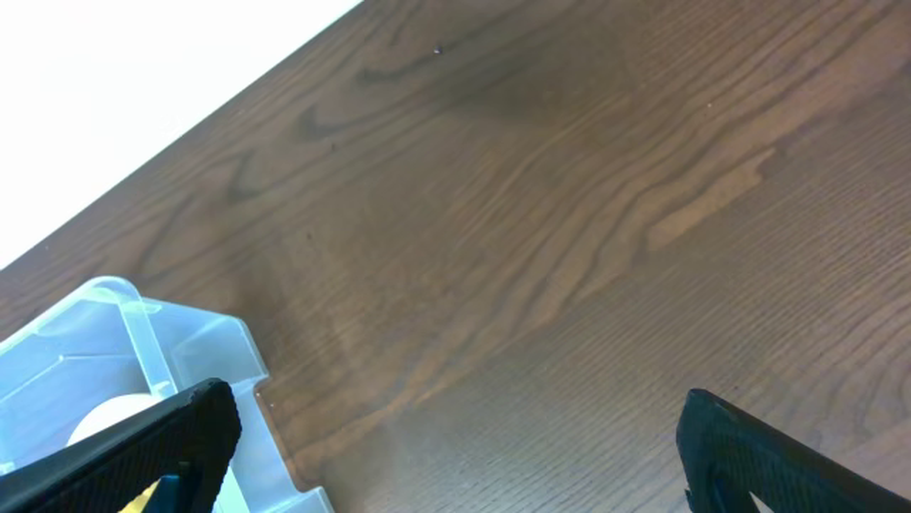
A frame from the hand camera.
- the container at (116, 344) from gripper fingertips: 38.3 cm
